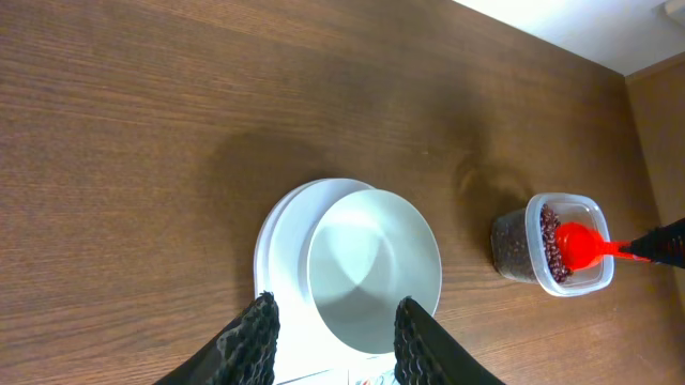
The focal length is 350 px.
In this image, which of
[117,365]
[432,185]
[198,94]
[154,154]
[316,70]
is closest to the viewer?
[117,365]

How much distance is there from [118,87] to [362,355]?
0.274 m

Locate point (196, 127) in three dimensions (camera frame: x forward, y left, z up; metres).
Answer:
(0.295, 0.125, 0.056)

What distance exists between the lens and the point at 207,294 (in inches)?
10.70

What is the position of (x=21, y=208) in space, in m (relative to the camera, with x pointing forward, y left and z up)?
(0.228, 0.213, -0.010)

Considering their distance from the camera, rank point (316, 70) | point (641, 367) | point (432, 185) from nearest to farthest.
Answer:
1. point (316, 70)
2. point (432, 185)
3. point (641, 367)

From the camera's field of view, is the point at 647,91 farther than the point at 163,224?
Yes

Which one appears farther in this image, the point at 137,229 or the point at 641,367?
the point at 641,367

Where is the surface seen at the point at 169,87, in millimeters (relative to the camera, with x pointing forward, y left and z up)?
(291, 146, 89)

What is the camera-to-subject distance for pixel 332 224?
29.0 centimetres

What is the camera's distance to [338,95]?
1.233 feet

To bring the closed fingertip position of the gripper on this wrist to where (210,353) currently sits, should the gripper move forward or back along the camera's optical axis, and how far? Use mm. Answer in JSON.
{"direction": "back", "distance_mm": 32}

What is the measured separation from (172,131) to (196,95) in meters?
0.039

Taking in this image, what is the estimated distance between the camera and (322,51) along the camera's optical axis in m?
0.378

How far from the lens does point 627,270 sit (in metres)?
0.619

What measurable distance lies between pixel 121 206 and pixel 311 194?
0.143 meters

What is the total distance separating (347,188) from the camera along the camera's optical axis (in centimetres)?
30.9

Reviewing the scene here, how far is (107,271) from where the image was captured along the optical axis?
0.243 m

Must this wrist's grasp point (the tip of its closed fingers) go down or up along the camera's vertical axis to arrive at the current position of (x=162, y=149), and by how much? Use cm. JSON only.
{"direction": "up", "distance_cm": 6.9}

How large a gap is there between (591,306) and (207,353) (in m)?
0.644

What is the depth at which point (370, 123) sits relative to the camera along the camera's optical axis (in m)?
0.390

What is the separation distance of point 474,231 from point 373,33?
27.6cm

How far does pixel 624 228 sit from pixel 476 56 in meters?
0.443

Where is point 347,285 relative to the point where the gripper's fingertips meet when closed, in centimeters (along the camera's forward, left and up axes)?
(19.4, -0.4, -4.3)

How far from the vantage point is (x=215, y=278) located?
10.92 inches

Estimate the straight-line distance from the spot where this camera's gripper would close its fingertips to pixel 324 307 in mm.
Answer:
186

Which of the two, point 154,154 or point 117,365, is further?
point 154,154
